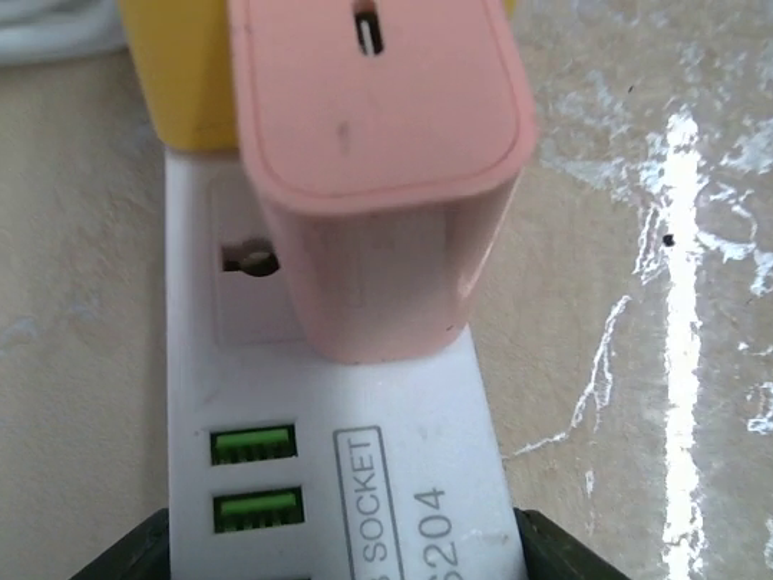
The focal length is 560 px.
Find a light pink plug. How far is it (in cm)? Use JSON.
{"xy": [385, 158], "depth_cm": 4.9}
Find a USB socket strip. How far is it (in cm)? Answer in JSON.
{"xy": [346, 539], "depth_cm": 7.8}
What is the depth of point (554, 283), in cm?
14.1
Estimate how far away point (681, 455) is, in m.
0.13
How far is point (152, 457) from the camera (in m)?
0.15
